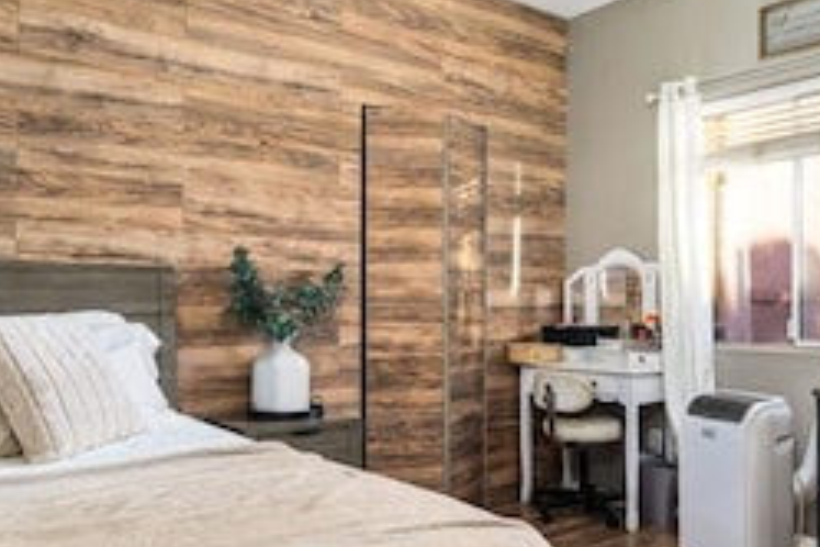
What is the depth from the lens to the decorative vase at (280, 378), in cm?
331.4
